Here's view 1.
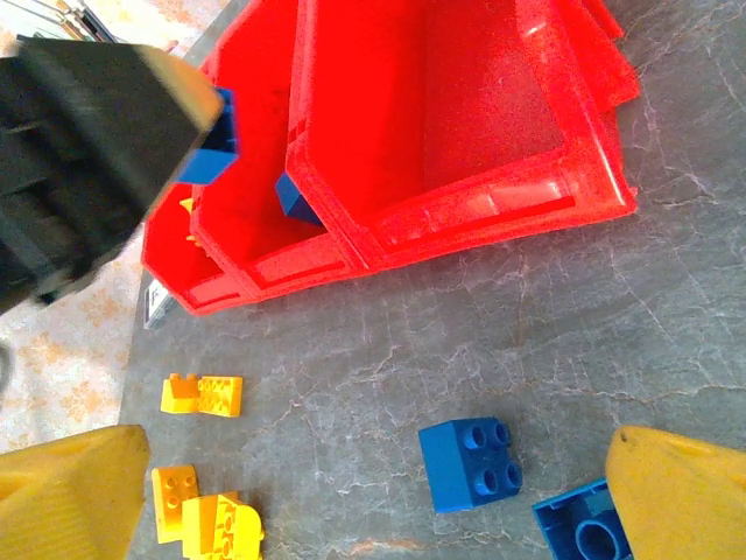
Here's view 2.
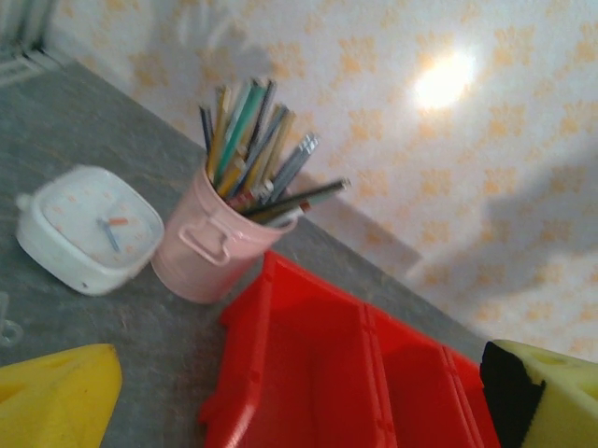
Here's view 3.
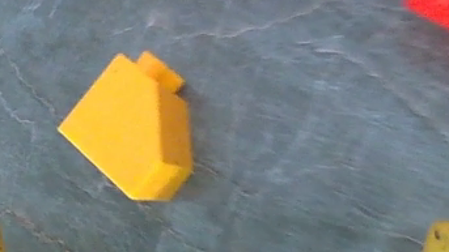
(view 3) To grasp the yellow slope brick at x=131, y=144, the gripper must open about 0.041 m.
